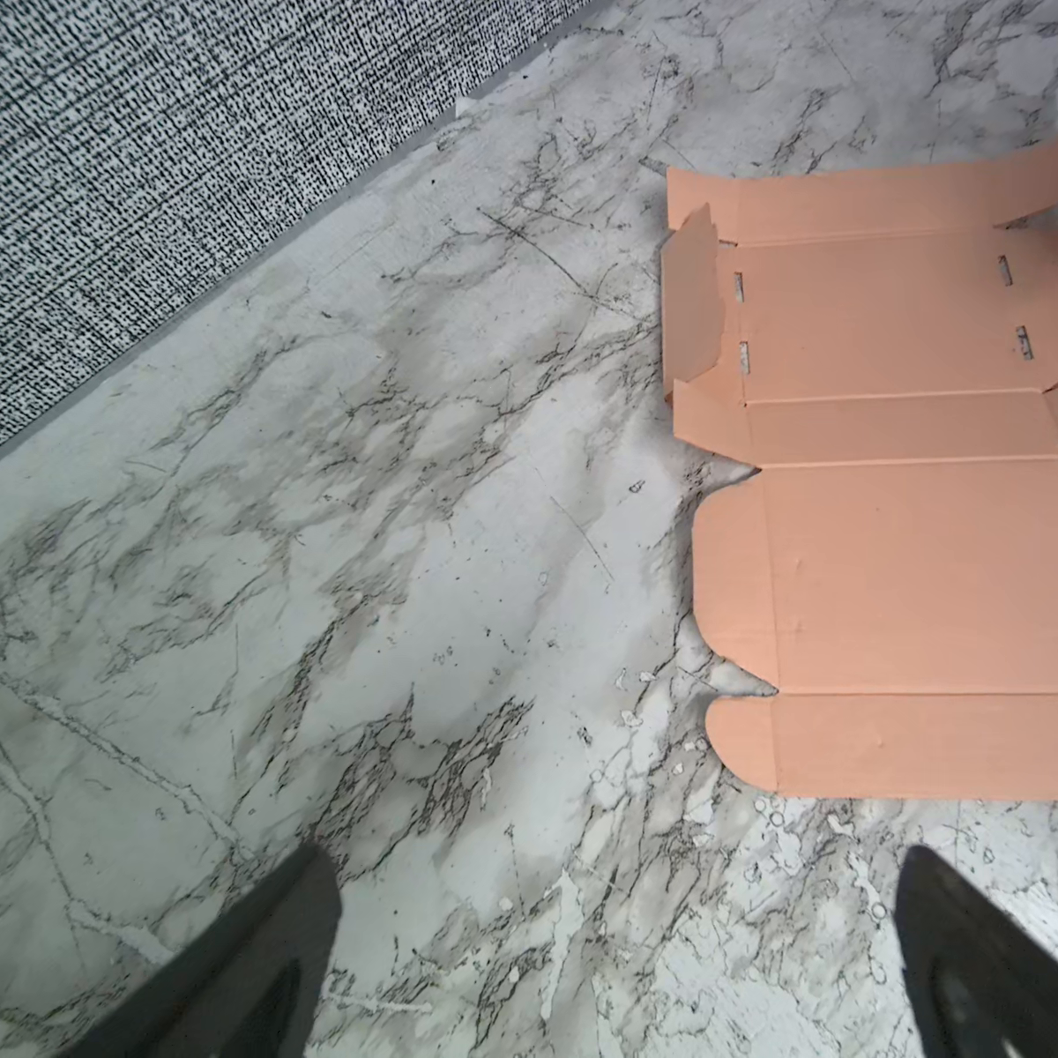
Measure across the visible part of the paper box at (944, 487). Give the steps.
Actual size ≈ 32.0 cm
Edges: (906, 169), (981, 797)
Size in the image = √((981 - 906)² + (797 - 169)²) = 632 px
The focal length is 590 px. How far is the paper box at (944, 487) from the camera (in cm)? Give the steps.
Depth = focal length × actual size / size in the image = 590 × 32.0 / 632 = 29.9 cm
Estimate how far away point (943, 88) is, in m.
0.377
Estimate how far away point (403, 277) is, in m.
0.366
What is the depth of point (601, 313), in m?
0.342
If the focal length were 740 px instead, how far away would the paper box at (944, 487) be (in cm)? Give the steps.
Depth = focal length × actual size / size in the image = 740 × 32.0 / 632 = 37.5 cm
